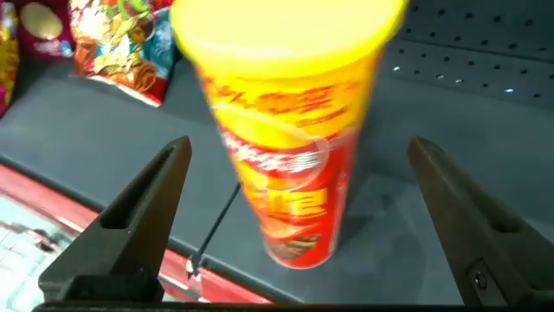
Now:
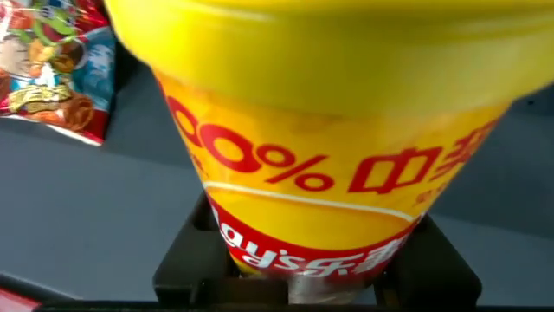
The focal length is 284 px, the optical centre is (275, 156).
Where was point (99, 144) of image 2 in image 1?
[158, 105]
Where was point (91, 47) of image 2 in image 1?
[159, 22]
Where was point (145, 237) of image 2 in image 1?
[189, 181]
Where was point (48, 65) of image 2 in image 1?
[126, 35]
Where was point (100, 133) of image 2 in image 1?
[160, 96]
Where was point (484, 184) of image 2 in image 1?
[497, 171]
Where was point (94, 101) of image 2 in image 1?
[157, 69]
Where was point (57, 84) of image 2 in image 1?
[131, 52]
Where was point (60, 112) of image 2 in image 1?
[130, 75]
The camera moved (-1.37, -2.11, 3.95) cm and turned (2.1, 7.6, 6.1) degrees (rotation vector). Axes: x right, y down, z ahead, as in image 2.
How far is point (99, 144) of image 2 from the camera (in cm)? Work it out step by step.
Match in image 1: (158, 105)
Lens distortion: small
Corrected for the turn = (158, 105) rotated by (-2.1, -7.6, -6.1) degrees = (107, 128)
Parallax in y = 128 - 144 = -16 px
Pixels from centre = 128 - 156 = -28 px
Depth = (focal length * move down - pixels from centre * move ahead) / parallax = (284 * (-2.11) - (-28) * 3.95) / (-16) = (-599.24 - (-110.6)) / (-16) = -488.64 / (-16) = 30.5 cm
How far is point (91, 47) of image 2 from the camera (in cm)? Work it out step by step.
Match in image 1: (159, 22)
Lens distortion: small
Corrected for the turn = (159, 22) rotated by (-2.1, -7.6, -6.1) degrees = (100, 41)
Parallax in x = 100 - 91 = 9 px, too small to triangulate
Depth by eye ≈ 30.8 cm
